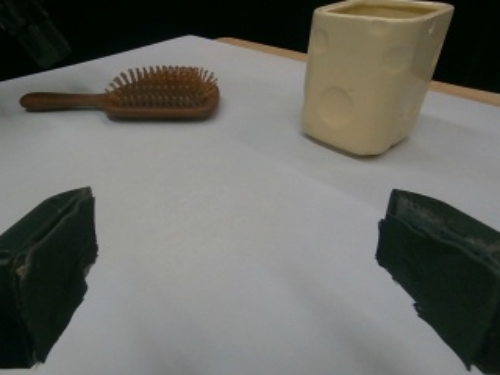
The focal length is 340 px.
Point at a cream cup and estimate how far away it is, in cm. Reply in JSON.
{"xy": [374, 74], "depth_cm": 24.4}
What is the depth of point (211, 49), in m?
0.60
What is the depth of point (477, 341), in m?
0.07
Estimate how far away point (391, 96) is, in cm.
25.1
